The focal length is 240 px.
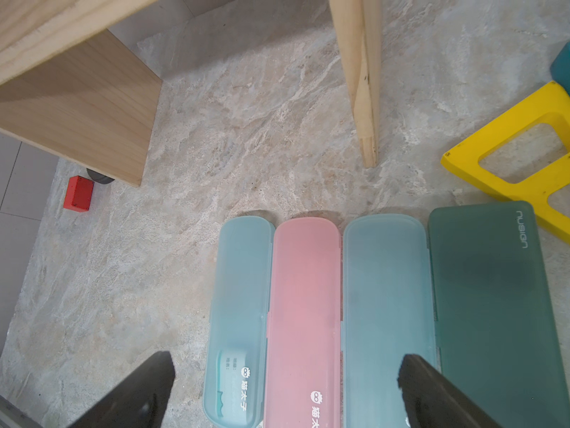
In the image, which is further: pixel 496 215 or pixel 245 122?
pixel 245 122

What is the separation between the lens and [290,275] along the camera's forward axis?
272 millimetres

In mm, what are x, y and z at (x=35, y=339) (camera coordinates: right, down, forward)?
(-483, 225, 453)

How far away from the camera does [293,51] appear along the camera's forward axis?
352mm

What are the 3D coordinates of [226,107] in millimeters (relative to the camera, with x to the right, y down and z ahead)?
(-91, -153, 381)

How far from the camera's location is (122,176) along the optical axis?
1.304ft

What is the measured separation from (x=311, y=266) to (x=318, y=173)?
104 mm

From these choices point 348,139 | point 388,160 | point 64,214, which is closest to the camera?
point 388,160

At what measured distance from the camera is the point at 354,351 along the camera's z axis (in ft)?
0.74

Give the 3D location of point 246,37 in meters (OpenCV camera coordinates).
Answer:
(-0.063, -0.264, 0.401)

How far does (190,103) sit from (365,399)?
0.46m

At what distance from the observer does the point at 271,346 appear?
259 millimetres

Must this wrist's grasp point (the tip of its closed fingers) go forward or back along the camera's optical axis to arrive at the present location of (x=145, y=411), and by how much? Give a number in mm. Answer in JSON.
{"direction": "back", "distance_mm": 20}

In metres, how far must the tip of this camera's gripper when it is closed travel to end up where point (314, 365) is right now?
0.17

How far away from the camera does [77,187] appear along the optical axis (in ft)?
1.51

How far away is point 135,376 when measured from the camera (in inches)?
2.94

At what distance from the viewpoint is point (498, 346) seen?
6.94 inches

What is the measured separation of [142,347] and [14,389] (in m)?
0.36

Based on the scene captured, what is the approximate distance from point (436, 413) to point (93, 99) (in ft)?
1.60

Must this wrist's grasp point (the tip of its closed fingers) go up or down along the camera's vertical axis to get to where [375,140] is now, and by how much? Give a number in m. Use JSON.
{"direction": "up", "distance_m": 0.116}

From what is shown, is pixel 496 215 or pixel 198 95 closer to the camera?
pixel 496 215

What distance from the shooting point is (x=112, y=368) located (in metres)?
0.35

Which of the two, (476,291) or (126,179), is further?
(126,179)

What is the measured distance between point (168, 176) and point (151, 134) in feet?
0.33

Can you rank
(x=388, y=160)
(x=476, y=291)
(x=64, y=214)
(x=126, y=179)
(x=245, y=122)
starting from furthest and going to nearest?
1. (x=64, y=214)
2. (x=126, y=179)
3. (x=245, y=122)
4. (x=388, y=160)
5. (x=476, y=291)

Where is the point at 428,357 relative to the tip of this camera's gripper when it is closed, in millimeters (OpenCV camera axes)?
(119, 56, 101)

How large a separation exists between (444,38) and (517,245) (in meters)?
0.21
